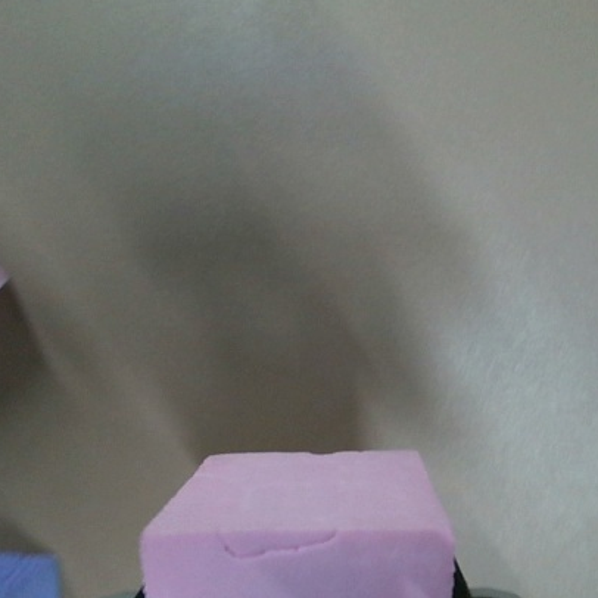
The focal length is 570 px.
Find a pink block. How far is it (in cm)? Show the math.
Pixel: (296, 569)
Edge pixels: (145, 572), (452, 572)
Span in the image = 452 - 145 = 307 px
Actual span ≈ 5.8 cm
Distance from the camera = focal length · actual span / span in the image = 570 · 5.8 / 307 = 10.8 cm
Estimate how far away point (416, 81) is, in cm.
21.4
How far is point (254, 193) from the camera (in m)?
0.225
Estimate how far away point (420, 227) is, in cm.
22.1
